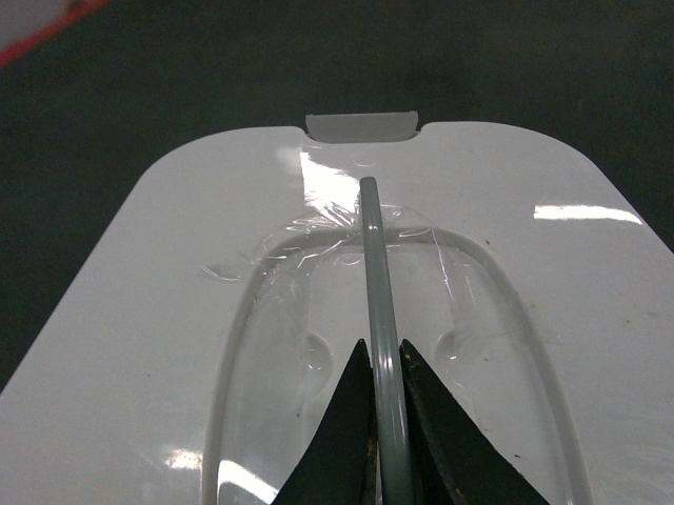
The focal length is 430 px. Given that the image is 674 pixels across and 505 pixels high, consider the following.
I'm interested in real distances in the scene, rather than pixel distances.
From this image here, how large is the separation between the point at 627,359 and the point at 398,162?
0.405 feet

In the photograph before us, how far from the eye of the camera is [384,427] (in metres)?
0.077

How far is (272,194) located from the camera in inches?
7.47

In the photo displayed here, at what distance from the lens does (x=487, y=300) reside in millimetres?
145

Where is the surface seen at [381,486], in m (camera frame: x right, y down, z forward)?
(0.006, 0.037, 0.070)

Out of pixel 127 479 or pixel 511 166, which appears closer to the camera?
pixel 127 479

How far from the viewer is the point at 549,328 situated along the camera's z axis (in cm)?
13.5

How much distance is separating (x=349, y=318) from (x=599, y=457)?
8.0 centimetres

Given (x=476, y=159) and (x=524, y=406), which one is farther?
(x=476, y=159)

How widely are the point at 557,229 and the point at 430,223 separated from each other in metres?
0.050

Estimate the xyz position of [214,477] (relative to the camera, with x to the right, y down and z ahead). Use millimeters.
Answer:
(-34, 55, 109)

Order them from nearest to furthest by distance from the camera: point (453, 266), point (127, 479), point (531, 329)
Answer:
point (127, 479) → point (531, 329) → point (453, 266)

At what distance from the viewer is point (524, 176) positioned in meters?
0.193

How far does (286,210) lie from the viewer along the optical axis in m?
0.181

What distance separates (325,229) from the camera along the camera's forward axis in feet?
0.563

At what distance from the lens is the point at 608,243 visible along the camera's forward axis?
0.161 m

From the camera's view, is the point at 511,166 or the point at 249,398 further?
the point at 511,166

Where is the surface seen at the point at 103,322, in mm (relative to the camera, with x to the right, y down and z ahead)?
(-83, 21, 145)

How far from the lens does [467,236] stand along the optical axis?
0.545ft

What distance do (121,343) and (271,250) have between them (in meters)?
0.060

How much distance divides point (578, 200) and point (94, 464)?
198 mm

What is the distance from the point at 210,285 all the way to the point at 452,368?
0.088 metres

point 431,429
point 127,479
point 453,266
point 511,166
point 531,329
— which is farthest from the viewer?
point 511,166
